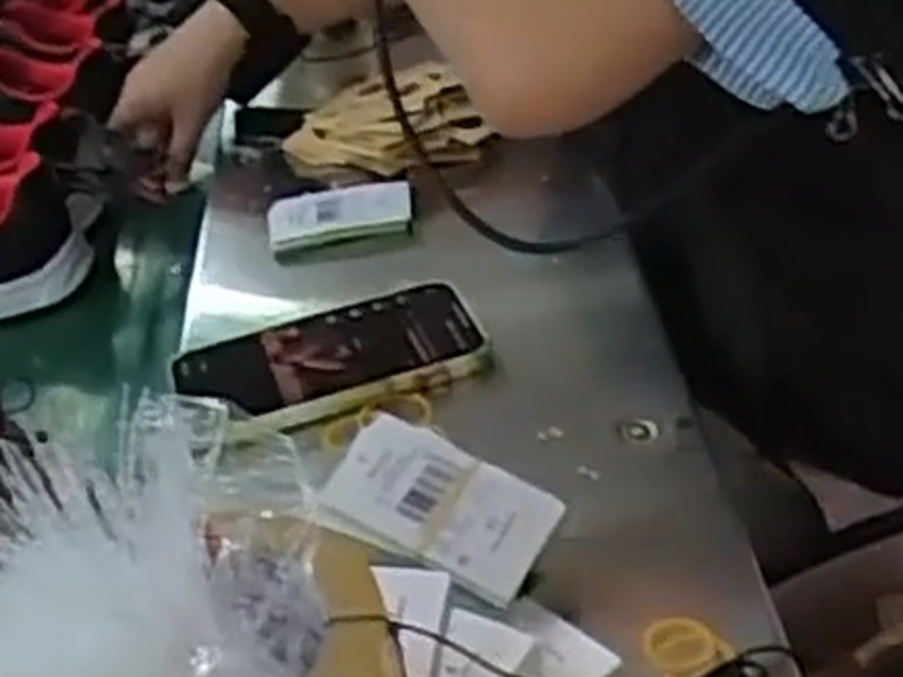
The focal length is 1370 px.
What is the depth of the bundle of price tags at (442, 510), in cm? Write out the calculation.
Edge pixels: (342, 458), (538, 558)
Real size ≈ 8.1 cm
Size in the image = √((538 - 342)² + (558 - 458)²) = 220 px
Distance from the camera = focal length · real size / size in the image = 1370 · 8.1 / 220 = 50.4 cm
